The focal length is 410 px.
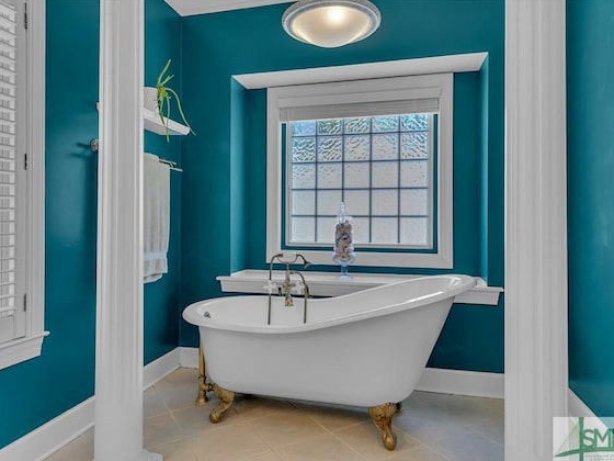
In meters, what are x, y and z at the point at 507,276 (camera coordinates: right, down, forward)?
(0.72, 0.16, 1.45)

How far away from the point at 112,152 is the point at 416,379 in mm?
1751

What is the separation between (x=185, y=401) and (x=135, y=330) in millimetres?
906

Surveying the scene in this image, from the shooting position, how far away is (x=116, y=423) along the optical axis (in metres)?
1.74

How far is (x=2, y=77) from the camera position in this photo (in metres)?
1.68

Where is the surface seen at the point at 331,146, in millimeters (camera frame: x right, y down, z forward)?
(194, -656, 3181)

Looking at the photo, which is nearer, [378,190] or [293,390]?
[293,390]

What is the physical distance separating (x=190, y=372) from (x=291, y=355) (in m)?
1.26

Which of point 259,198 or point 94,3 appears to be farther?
point 259,198

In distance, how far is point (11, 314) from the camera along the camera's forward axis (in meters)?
1.71

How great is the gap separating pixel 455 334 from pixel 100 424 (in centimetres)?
205

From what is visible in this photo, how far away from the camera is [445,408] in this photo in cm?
237

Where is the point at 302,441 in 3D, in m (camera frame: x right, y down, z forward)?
(-0.02, 1.04, 2.01)

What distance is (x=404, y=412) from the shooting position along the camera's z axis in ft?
7.62

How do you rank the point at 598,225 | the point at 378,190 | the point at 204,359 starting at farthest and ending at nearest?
the point at 378,190 → the point at 204,359 → the point at 598,225

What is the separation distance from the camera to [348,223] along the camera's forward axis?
9.57 feet

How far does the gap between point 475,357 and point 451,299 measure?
0.82m

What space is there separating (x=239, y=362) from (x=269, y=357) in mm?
172

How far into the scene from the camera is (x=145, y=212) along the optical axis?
2470mm

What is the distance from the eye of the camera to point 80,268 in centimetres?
214

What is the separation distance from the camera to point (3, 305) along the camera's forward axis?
1690mm

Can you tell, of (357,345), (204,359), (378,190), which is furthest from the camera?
(378,190)

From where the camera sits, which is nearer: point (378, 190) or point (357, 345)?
point (357, 345)
